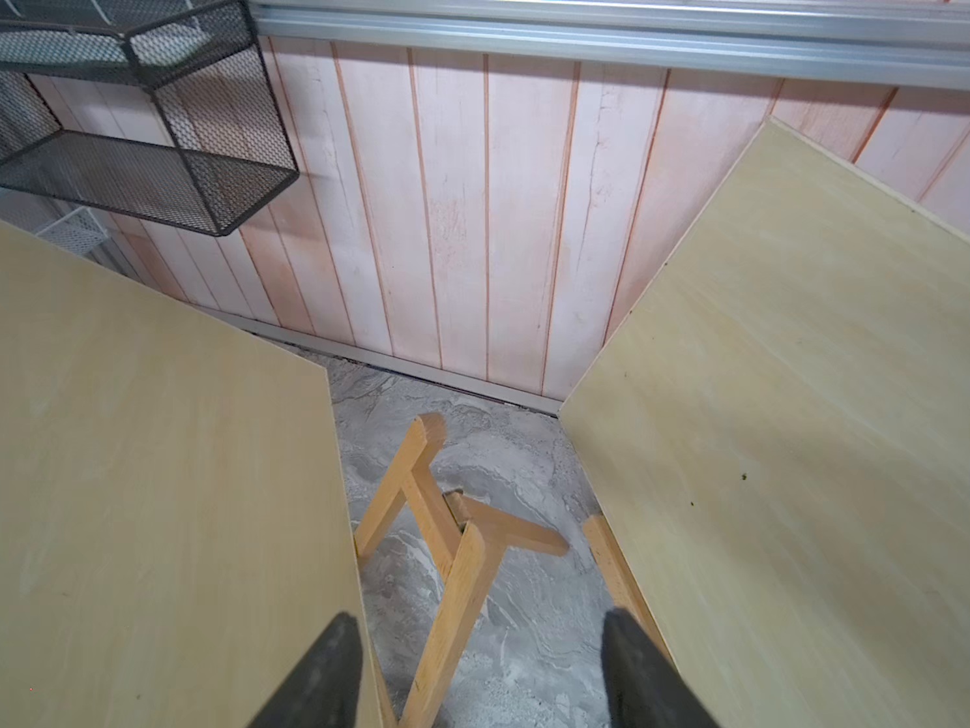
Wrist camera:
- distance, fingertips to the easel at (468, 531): 12.8 centimetres
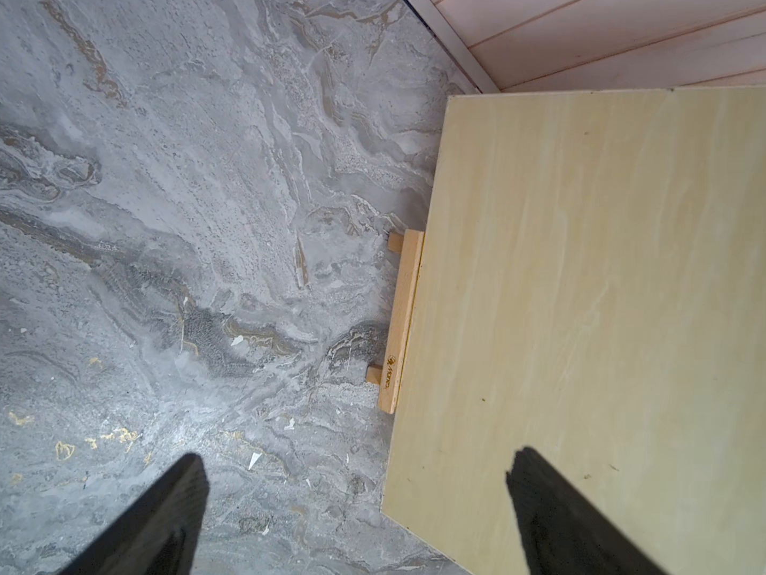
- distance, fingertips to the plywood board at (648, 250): 29.1 centimetres
